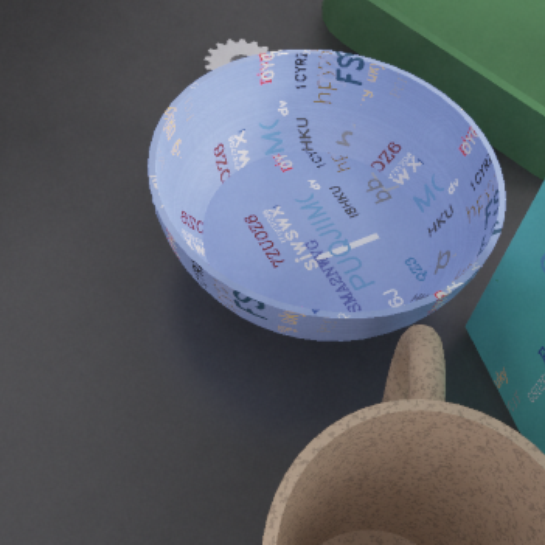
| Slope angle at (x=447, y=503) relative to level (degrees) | 85 degrees |
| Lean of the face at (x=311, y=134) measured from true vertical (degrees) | 33 degrees |
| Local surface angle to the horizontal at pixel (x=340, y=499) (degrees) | 84 degrees |
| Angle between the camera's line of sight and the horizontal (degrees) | 55 degrees |
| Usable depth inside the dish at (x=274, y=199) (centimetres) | 4.1 cm |
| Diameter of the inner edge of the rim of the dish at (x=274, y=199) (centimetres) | 12.6 cm |
